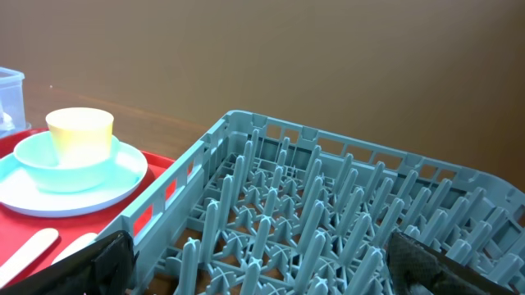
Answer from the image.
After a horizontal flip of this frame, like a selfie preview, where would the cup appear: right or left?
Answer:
right
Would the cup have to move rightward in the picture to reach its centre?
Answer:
yes
